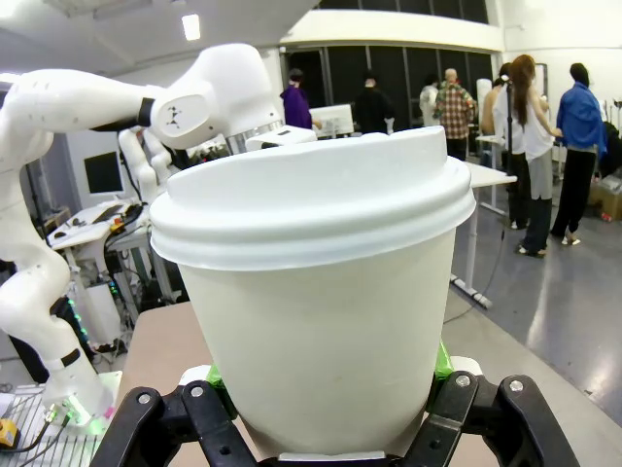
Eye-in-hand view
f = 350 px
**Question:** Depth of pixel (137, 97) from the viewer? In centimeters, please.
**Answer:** 43.2cm

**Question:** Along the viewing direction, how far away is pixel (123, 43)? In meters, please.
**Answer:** 3.502m

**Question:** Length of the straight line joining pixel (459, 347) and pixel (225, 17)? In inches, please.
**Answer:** 167.9in

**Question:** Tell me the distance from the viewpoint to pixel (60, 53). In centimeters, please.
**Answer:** 294.6cm

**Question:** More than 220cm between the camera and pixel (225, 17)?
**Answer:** yes

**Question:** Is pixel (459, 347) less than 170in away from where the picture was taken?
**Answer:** yes

